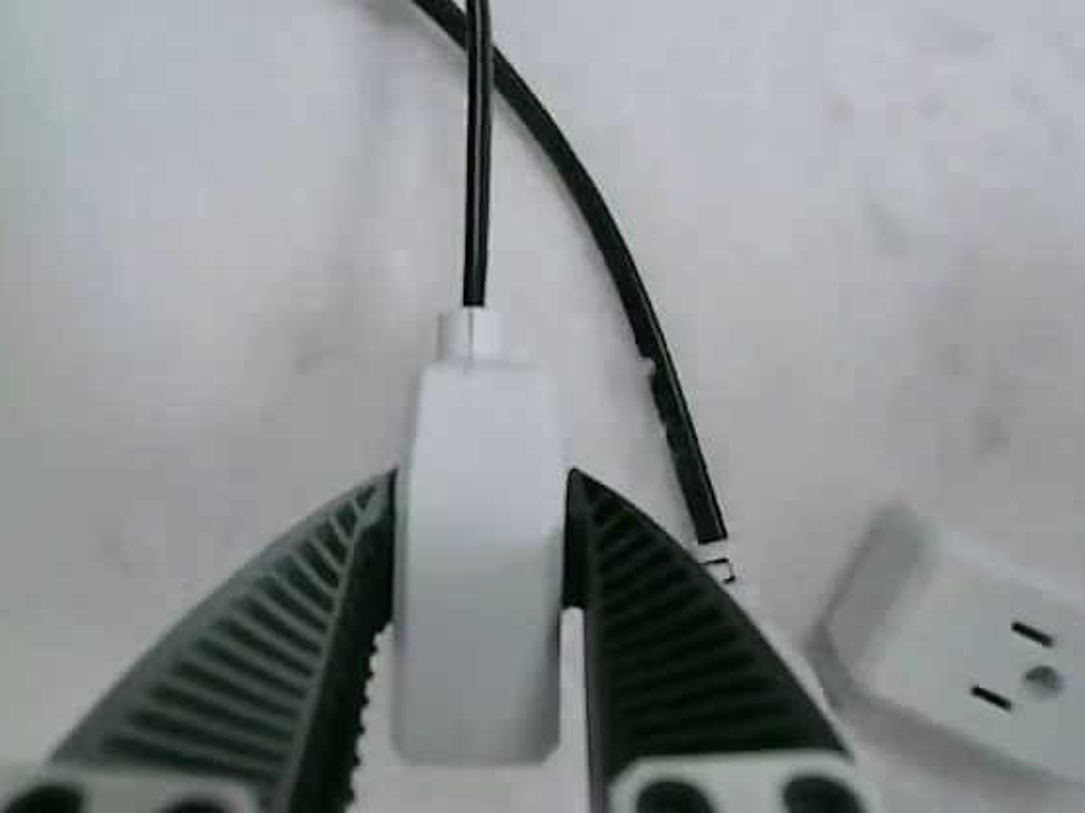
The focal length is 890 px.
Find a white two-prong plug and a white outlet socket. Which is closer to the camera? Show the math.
White two-prong plug: pixel (481, 561), depth: about 11.0 cm
White outlet socket: pixel (980, 655), depth: about 13.5 cm
Compare the depths: 11.0 < 13.5
Answer: white two-prong plug
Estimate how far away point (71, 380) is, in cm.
14.7
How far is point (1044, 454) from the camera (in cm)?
13.9
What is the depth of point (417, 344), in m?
0.14
